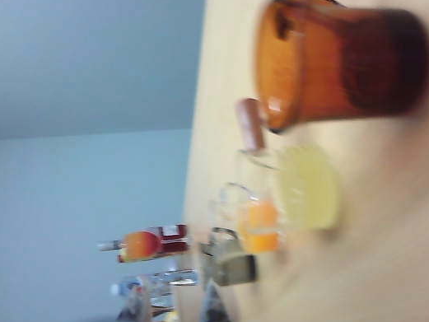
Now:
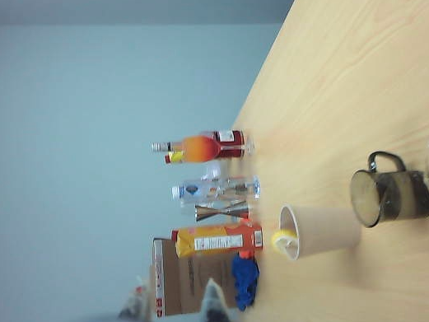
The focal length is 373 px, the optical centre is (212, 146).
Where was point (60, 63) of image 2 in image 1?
[33, 173]
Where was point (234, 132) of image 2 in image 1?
[179, 226]
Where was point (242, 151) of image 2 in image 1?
[184, 243]
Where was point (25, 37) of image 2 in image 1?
[1, 152]
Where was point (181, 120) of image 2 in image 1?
[149, 221]
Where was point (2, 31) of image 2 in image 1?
out of view
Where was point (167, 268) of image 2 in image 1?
out of view
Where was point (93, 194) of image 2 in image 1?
[56, 305]
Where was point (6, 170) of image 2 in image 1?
out of view
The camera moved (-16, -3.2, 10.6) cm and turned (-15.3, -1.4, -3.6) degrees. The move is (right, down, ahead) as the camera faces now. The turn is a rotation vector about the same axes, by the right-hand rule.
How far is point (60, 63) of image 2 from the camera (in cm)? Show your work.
In image 1: (33, 173)
Lens distortion: small
Without the rotation = (33, 173) rotated by (15.3, 1.4, 3.6) degrees = (42, 61)
Shift in x = 42 - 60 = -18 px
Pixels from centre = 42 - 212 = -170 px
Depth = (focal length * move right - pixels from centre * move ahead) / shift = (373 * (-16) - (-170) * 10.6) / (-18) = (-5968 - (-1802)) / (-18) = -4166 / (-18) = 231.4 cm
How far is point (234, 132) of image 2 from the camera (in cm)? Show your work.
In image 1: (179, 226)
Lens distortion: small
Without the rotation = (179, 226) rotated by (15.3, 1.4, 3.6) degrees = (187, 123)
Shift in x = 187 - 234 = -47 px
Pixels from centre = 187 - 212 = -25 px
Depth = (focal length * move right - pixels from centre * move ahead) / shift = (373 * (-16) - (-25) * 10.6) / (-47) = (-5968 - (-265)) / (-47) = -5703 / (-47) = 121.3 cm
